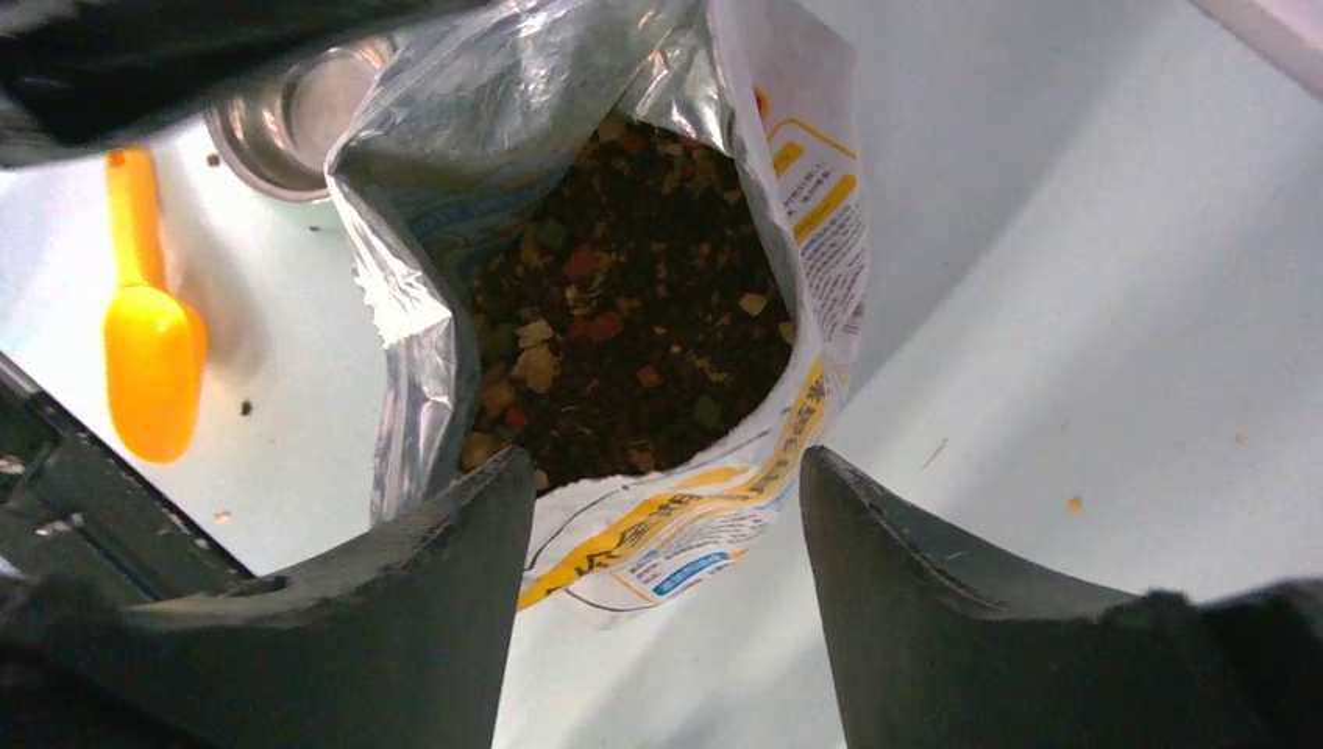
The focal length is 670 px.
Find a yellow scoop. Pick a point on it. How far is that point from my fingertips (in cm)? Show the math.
Where the fingertips would meet: at (664, 456), depth ≈ 14.9 cm
Yellow scoop: at (153, 328), depth ≈ 45.6 cm
Forward = object depth - fingertip depth = 45.6 - 14.9 = 30.7 cm
Right of the fingertips ≈ -35.2 cm
Down from the fingertips ≈ -5.0 cm
Distance = √(forward² + right² + down²) = √(30.7² + (-35.2)² + (-5.0)²) = 47.0 cm
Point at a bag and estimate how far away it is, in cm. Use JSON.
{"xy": [498, 89], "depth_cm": 19.4}
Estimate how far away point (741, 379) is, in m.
0.32
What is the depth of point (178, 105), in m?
0.11
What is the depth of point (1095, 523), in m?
0.43
